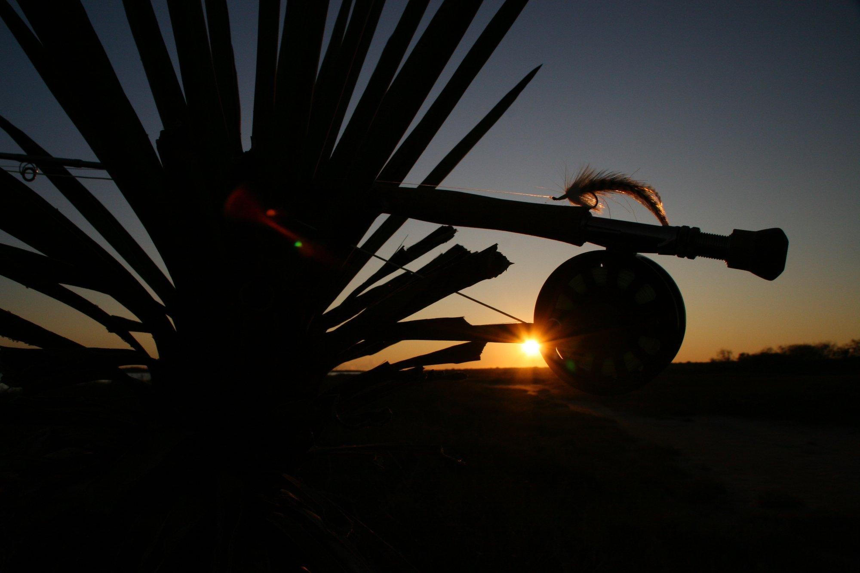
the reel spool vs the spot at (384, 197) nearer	The spot at (384, 197)
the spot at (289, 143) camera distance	39.5cm
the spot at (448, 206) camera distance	34.5cm
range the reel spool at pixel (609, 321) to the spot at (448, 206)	14.5cm
